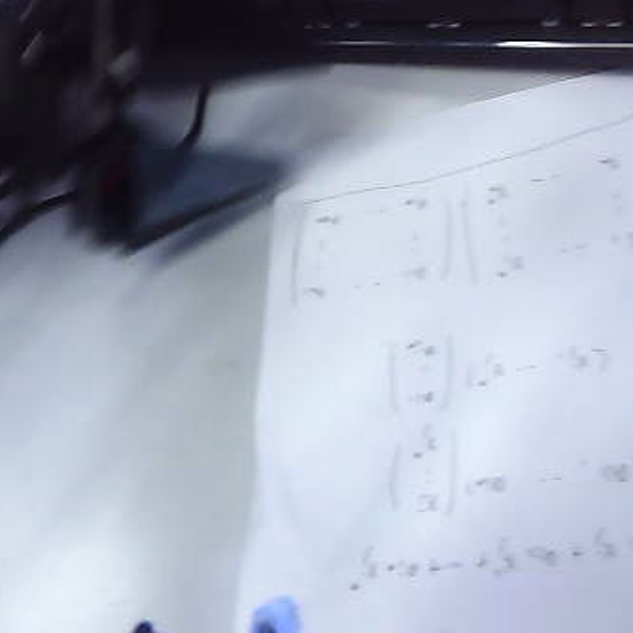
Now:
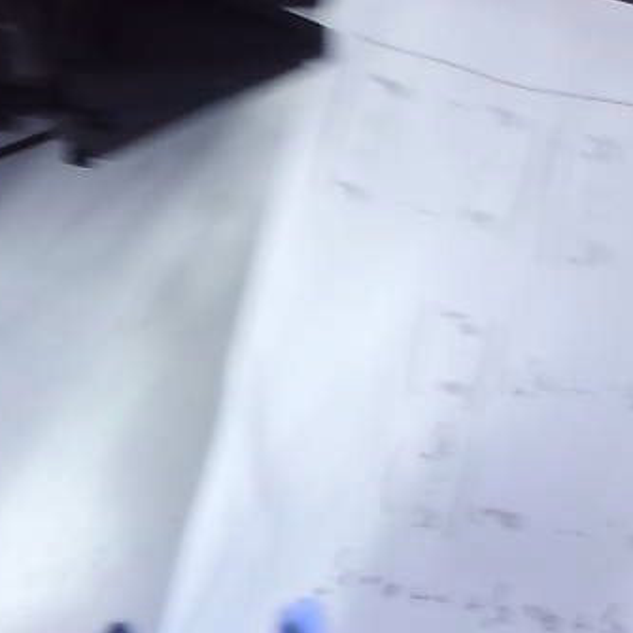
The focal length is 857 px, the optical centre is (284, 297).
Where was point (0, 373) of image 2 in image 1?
[90, 403]
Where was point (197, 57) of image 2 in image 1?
moved
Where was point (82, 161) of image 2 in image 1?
moved
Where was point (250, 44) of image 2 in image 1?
moved
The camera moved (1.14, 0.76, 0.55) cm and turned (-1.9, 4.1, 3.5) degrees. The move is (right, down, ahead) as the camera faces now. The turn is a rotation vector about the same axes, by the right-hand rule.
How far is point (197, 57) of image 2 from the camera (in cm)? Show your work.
In image 1: it moved, so can't triangulate
Depth by eye ≈ 25.7 cm
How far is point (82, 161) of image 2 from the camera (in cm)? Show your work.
In image 1: it moved, so can't triangulate
Depth by eye ≈ 29.2 cm
